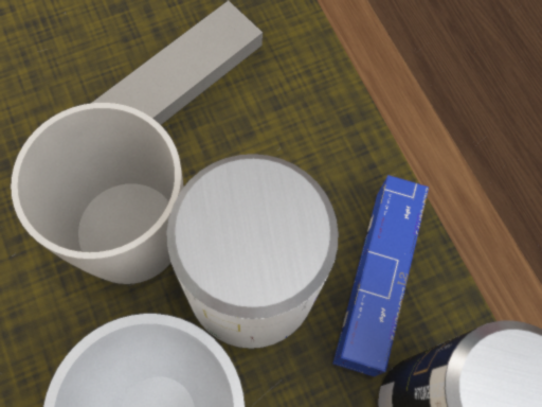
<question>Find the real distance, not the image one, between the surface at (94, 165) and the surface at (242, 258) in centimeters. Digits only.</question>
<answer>13.5</answer>
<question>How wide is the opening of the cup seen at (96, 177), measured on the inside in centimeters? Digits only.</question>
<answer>7.3</answer>
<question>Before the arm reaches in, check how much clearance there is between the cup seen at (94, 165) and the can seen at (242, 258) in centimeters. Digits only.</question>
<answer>0.4</answer>
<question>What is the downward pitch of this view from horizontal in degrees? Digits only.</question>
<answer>70</answer>
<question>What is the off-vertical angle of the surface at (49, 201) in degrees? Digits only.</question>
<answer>5</answer>
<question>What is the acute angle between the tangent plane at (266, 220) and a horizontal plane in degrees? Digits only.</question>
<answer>0</answer>
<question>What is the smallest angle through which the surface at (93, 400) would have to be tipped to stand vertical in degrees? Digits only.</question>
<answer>37</answer>
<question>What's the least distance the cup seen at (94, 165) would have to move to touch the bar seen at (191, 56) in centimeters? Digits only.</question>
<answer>1.8</answer>
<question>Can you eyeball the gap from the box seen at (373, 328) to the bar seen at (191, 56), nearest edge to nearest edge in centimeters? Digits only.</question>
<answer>12.8</answer>
